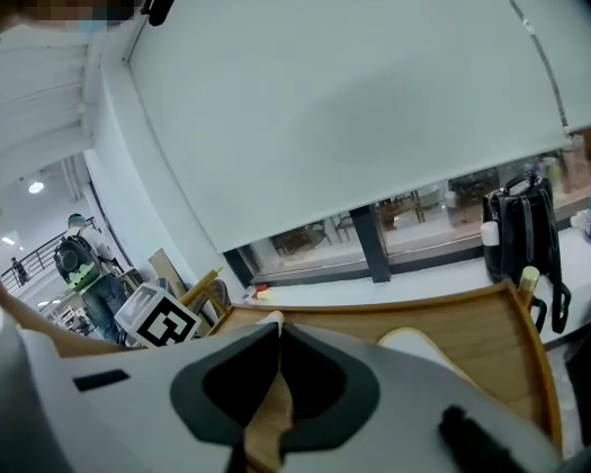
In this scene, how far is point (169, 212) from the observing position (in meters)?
0.874

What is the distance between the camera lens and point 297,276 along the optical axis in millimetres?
1000

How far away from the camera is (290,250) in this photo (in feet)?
4.375

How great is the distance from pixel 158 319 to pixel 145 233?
1448mm

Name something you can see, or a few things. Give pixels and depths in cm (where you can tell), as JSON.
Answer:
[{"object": "person", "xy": [82, 255]}, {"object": "slipper", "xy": [413, 344], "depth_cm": 18.4}]

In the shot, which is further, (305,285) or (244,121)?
(305,285)

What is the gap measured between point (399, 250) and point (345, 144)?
54.6 centimetres

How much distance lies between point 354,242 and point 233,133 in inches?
33.94

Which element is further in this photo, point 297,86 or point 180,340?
point 297,86

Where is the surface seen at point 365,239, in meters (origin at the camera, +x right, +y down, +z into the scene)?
(0.274, 0.010, 0.650)

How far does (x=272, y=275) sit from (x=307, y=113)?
977 millimetres

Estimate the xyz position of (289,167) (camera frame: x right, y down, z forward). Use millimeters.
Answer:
(-18, -255, 603)

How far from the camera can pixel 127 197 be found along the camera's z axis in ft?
3.300

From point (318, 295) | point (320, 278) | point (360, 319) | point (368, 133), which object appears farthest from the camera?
point (320, 278)

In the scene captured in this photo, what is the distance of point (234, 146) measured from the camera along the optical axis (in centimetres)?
65.4

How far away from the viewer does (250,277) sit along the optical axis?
1.245m

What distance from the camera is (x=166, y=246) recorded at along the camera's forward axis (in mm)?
970

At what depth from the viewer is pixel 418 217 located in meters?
0.785
